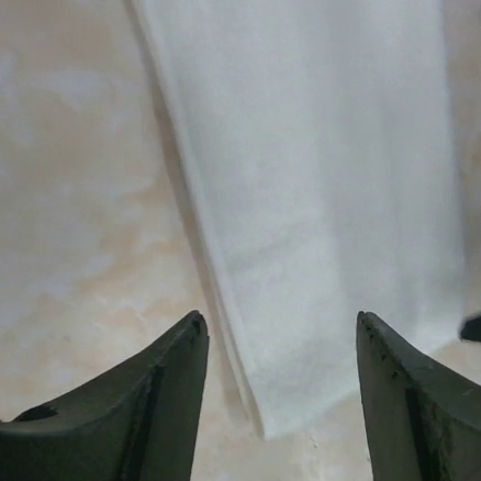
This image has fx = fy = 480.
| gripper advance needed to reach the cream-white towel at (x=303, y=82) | 14.8 cm |
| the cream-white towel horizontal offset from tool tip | right 1.1 cm |
